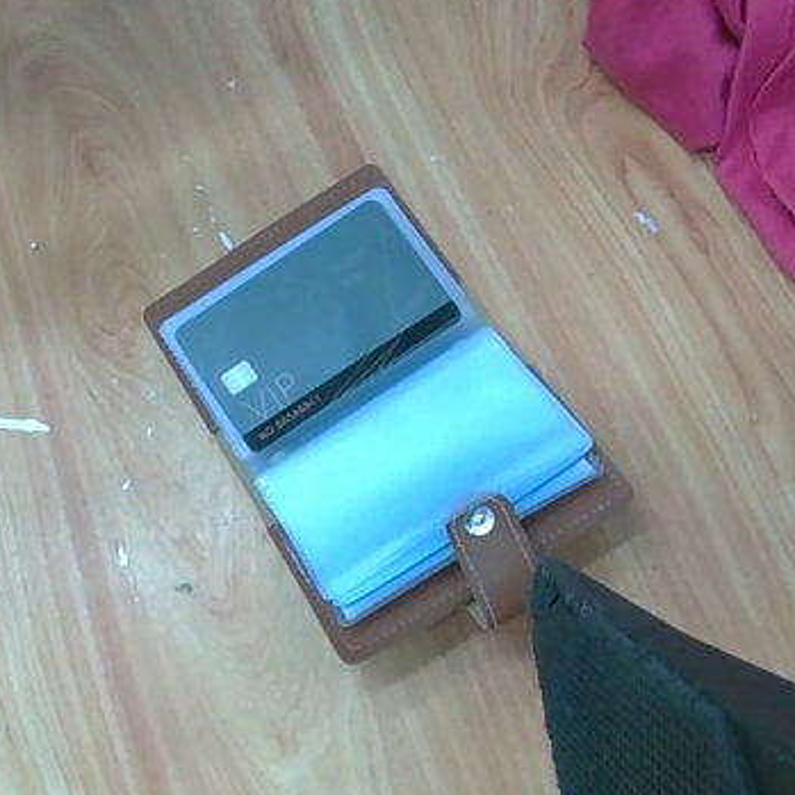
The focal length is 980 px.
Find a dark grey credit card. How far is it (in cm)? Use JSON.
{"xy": [342, 299], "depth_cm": 33.9}
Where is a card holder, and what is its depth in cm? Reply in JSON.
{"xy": [481, 582], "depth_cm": 28.9}
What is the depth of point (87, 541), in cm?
34.9
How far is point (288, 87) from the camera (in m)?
0.388
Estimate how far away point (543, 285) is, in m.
0.345
